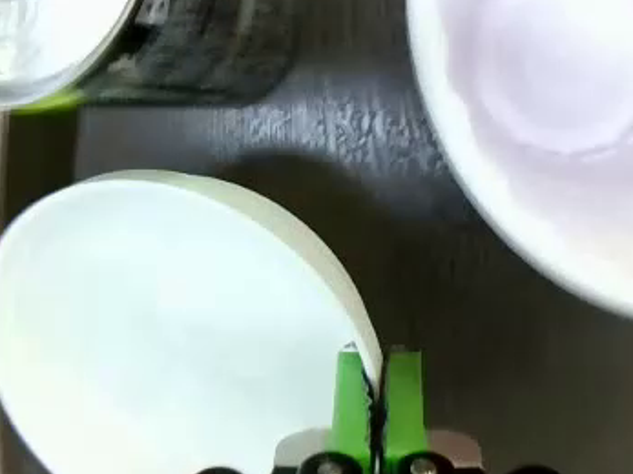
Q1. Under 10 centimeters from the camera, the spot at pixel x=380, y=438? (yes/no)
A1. No

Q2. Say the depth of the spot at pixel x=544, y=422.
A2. 21.3 centimeters

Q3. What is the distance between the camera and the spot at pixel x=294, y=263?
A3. 14.7 centimeters

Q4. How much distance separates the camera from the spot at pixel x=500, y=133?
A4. 19.0 centimeters

